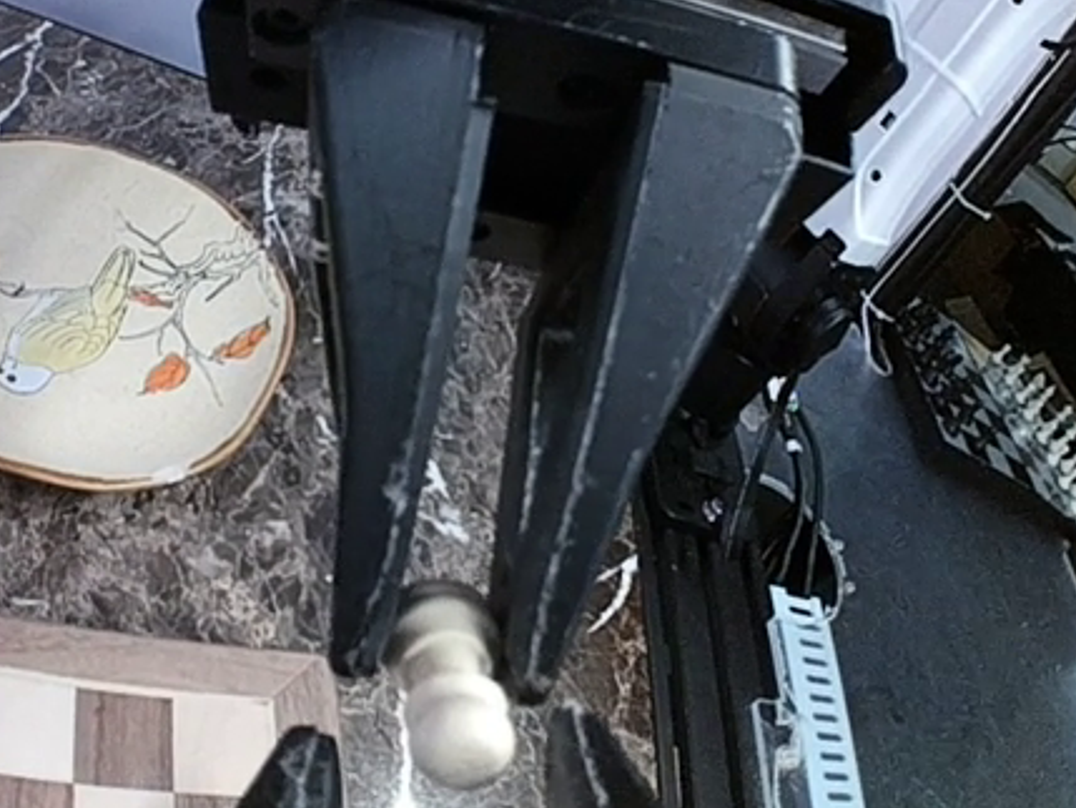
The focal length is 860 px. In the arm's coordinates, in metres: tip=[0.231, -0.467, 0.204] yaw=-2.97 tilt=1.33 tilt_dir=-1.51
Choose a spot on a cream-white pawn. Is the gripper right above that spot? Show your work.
Cream-white pawn: pixel (442, 641)
Spot straight below the gripper: (445, 755)
Gap right in the picture: about -0.004 m
Gap up in the picture: about 0.010 m
Picture right, in the arm's axes = (cos(yaw), sin(yaw)) = (cos(-2.97), sin(-2.97)) = (-0.985, -0.171)
Picture up, in the arm's axes = (-sin(yaw), cos(yaw)) = (0.171, -0.985)
Move = gap right * picture right + gap up * picture up = -0.004 * (-0.985, -0.171) + 0.010 * (0.171, -0.985) = (0.006, -0.009) m
New position = tip + move = (0.231, -0.467) + (0.006, -0.009) = (0.237, -0.476) m
Length of the move = sqrt(0.006^2 + (-0.009)^2) = 0.011 m
Lined up (within 0.02 m)? 0.011 < 0.02, so yes
